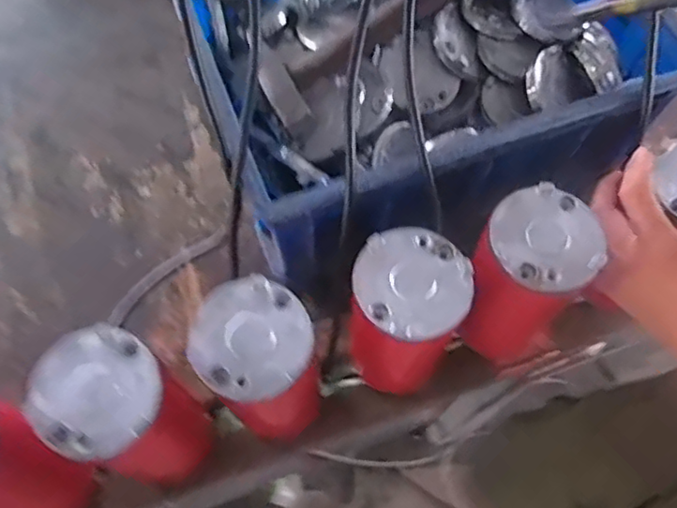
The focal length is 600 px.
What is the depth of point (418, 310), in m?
0.42
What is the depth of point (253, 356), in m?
0.41
